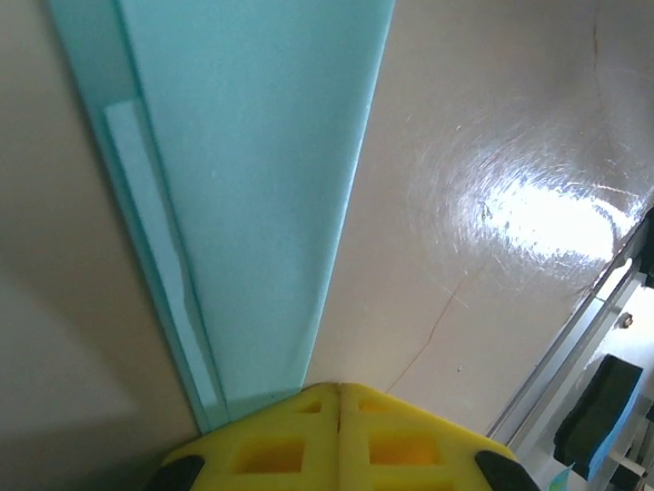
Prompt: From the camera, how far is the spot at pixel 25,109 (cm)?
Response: roughly 4.3 cm

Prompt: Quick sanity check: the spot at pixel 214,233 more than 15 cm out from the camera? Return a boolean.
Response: false

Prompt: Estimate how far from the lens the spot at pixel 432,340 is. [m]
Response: roughly 0.114 m

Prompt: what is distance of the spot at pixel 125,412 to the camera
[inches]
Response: roughly 2.4 in

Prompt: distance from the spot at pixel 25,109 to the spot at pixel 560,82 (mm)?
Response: roughly 119 mm

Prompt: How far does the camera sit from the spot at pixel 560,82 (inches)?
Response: roughly 4.5 in

